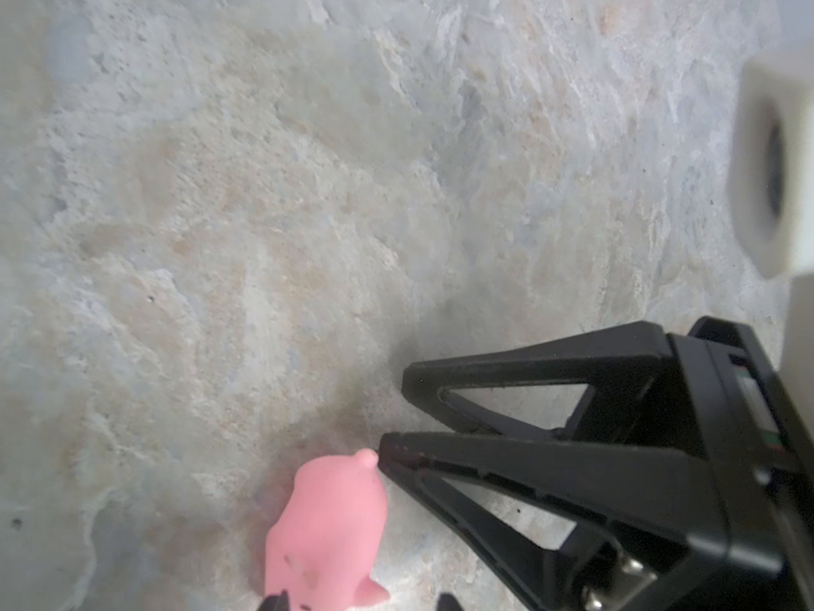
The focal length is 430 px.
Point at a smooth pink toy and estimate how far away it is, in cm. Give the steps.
Location: (325, 538)
Edge pixels: (266, 539), (381, 537)
Size in the image = sqrt((381 - 266)^2 + (539 - 537)^2) = 115 px
Real size: about 3.3 cm
Depth = focal length * real size / size in the image = 430 * 3.3 / 115 = 12.3 cm
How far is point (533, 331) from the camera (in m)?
0.207
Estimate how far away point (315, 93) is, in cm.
15.7
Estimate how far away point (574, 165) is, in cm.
23.9
